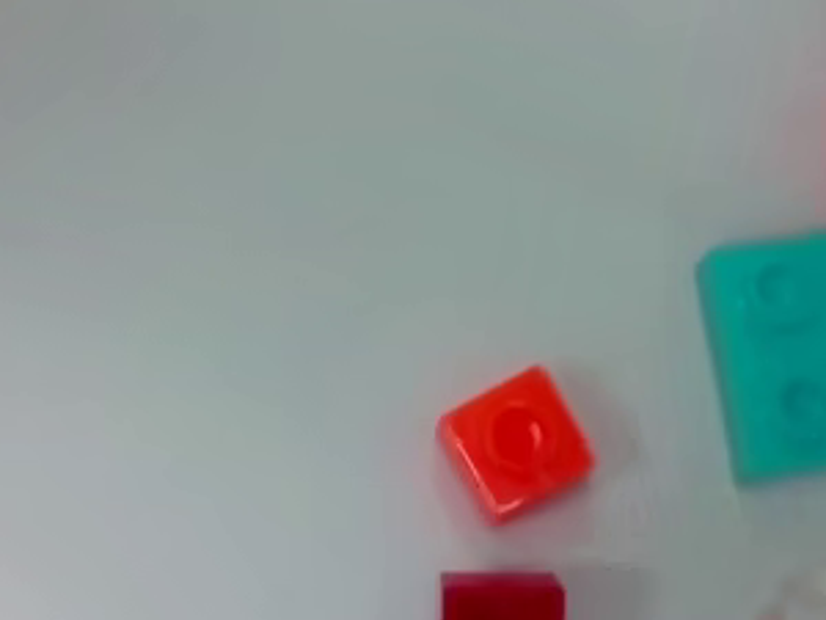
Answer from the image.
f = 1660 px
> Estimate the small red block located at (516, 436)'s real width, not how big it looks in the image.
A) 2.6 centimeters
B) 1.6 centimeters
B
